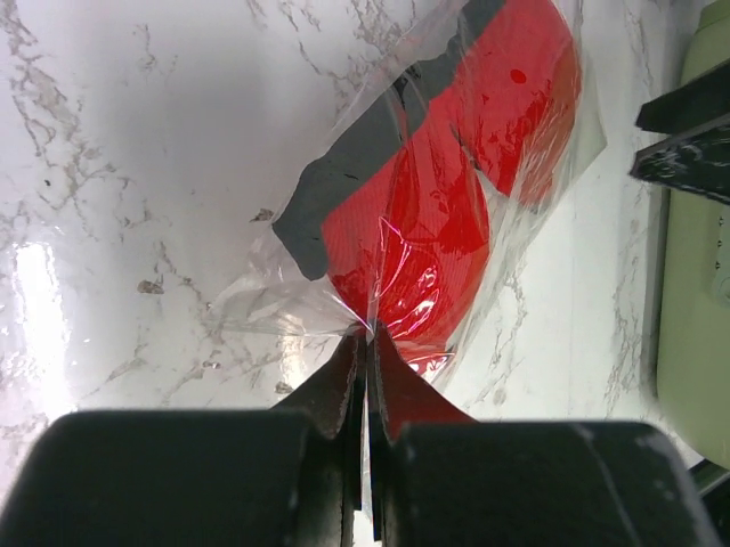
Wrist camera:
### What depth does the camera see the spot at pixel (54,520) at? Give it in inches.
1.2

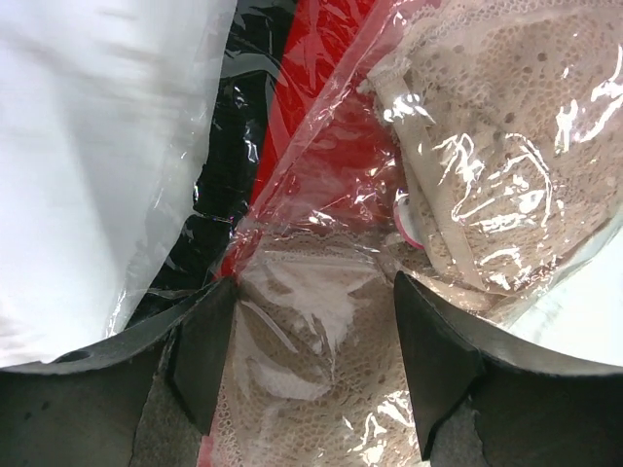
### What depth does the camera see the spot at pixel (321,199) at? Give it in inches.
5.7

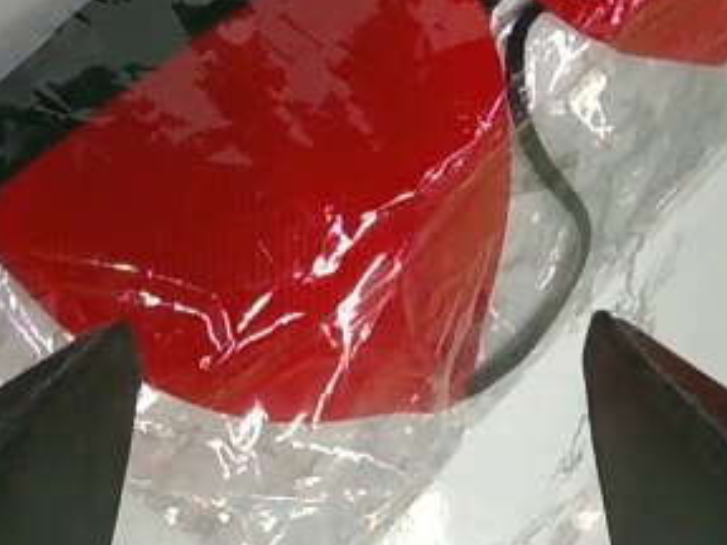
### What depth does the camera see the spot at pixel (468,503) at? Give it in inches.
12.2

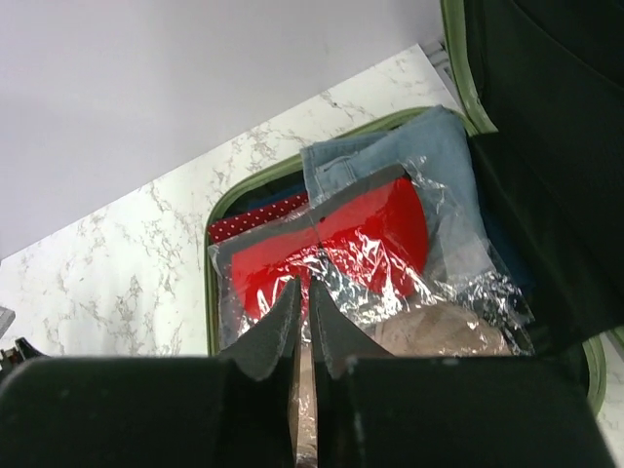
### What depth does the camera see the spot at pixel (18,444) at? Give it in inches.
1.2

